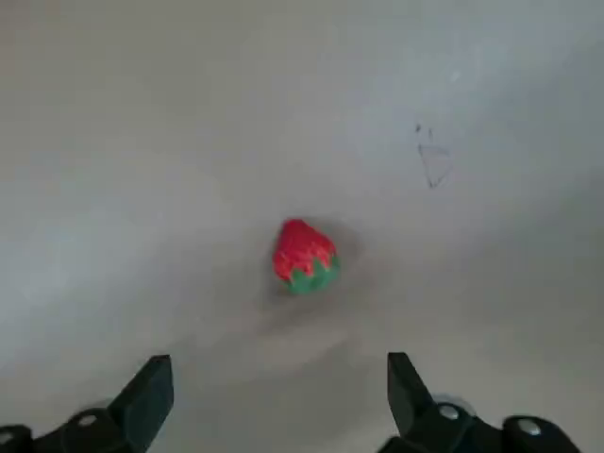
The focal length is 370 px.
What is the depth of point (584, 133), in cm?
17.6
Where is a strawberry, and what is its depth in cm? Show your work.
Location: (305, 259)
Opposite edges: (280, 235), (327, 282)
Size in pixels = √((327 - 280)² + (282 - 235)²) = 66 px
Actual size ≈ 3.3 cm
Depth = focal length · actual size / size in pixels = 370 · 3.3 / 66 = 18.5 cm
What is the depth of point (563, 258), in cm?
18.2
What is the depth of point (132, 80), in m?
0.187
